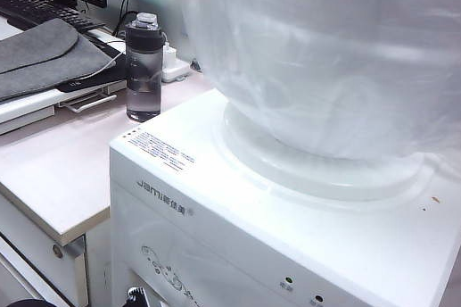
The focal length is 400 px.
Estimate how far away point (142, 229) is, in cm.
40.6
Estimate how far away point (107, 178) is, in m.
0.667
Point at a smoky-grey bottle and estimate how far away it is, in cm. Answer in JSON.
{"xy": [144, 69], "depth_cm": 76.4}
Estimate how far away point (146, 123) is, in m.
0.416
